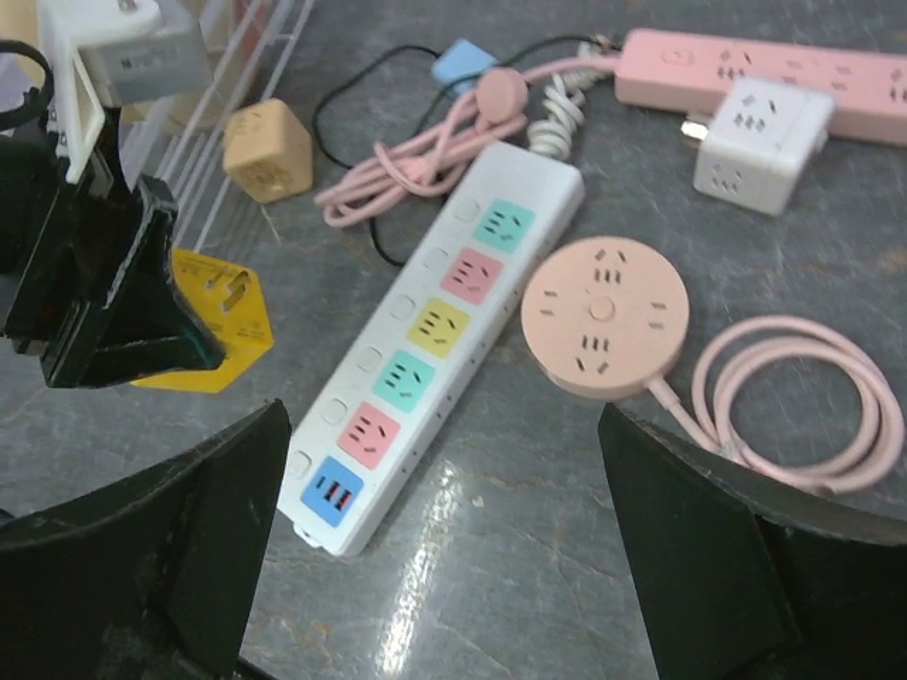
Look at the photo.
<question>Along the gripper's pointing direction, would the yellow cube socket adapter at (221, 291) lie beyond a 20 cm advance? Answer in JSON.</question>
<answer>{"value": false}</answer>
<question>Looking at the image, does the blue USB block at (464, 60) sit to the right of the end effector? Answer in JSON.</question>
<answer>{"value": true}</answer>
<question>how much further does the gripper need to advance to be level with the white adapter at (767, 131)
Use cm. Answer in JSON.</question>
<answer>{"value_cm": 21.6}</answer>
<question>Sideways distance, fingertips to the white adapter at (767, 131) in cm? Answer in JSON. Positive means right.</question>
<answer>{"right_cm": 18.6}</answer>
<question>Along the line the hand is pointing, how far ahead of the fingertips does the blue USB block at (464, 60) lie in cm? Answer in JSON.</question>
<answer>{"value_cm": 38.3}</answer>
